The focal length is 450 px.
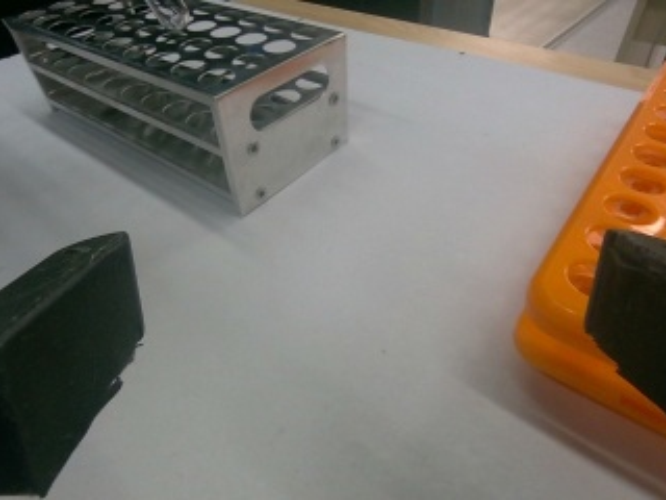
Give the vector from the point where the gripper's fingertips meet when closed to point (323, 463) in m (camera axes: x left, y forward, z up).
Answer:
(0.011, 0.049, -0.070)

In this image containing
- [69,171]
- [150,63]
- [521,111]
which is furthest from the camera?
[521,111]

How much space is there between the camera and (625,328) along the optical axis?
0.251 ft

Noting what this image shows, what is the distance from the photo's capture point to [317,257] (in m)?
0.238

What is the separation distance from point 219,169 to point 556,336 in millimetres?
191

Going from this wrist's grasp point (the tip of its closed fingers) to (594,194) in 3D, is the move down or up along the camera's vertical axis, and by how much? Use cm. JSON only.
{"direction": "up", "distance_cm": 2.9}

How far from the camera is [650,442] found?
6.35 inches

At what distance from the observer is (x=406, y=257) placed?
234 mm

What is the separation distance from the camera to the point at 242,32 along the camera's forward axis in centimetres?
27.4

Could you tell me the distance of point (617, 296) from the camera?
0.077 m

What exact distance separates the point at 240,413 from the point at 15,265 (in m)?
0.163

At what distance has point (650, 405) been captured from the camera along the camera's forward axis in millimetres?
148

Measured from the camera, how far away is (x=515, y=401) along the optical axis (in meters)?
0.175

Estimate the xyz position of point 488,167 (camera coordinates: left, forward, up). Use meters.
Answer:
(-0.098, 0.286, 0.052)

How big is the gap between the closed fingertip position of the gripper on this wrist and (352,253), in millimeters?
126

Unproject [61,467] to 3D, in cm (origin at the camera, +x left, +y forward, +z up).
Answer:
(3.9, 6.4, -3.1)

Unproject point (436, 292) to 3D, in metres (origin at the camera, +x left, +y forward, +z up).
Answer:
(-0.049, 0.216, -0.020)

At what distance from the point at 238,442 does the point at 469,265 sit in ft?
0.444

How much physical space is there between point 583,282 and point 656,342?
0.092m

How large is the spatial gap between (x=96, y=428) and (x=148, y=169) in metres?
0.183

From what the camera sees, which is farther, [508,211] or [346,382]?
[508,211]

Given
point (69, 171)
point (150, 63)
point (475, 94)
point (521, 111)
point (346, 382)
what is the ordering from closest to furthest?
point (346, 382), point (150, 63), point (69, 171), point (521, 111), point (475, 94)

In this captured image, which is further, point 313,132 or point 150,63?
point 313,132

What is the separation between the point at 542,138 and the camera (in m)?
0.307

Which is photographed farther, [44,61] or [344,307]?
[44,61]

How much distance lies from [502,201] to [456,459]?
0.507 feet

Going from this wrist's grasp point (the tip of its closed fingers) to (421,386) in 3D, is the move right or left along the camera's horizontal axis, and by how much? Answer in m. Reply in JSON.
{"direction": "right", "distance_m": 0.027}
